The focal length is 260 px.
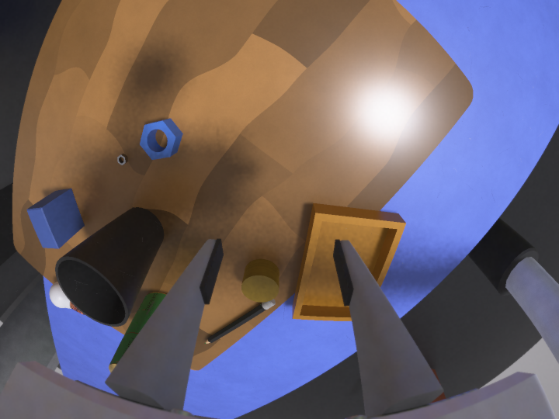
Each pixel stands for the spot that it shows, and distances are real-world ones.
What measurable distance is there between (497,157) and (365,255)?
0.628 feet

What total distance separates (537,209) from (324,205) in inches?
74.58

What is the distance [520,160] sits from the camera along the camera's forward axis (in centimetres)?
21.1

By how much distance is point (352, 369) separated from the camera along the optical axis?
1.782 meters

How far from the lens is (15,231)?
0.273m

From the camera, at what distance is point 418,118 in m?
0.201

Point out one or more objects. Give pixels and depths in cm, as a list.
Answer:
- bulb (60, 298): 27.9 cm
- cylinder (261, 281): 24.9 cm
- pencil (241, 320): 30.3 cm
- nut (152, 143): 20.8 cm
- tray (323, 268): 27.1 cm
- cup (116, 262): 16.7 cm

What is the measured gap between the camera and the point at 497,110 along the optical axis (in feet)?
0.624

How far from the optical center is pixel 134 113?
0.668ft

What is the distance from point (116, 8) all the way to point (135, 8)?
2.4 cm

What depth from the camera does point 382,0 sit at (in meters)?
0.156

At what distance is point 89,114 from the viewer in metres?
0.201

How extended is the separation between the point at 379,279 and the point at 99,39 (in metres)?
0.377

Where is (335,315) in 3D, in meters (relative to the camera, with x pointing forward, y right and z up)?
(0.284, 0.066, -0.125)

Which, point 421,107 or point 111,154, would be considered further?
point 111,154

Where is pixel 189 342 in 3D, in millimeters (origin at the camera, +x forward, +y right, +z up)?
(78, -31, -46)

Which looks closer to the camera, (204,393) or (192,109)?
(192,109)
